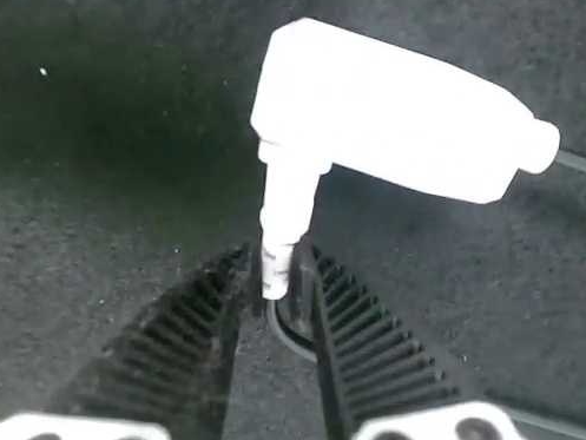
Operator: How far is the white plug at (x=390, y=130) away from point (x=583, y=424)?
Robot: Estimated: 5 in.
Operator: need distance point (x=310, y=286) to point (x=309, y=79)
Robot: I get 2 in.
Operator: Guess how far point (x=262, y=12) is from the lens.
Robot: Roughly 5 in.
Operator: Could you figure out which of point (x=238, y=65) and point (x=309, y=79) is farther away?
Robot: Point (x=238, y=65) is deeper.
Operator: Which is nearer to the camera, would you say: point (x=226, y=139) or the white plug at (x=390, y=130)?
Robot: Pretty sure it's the white plug at (x=390, y=130).
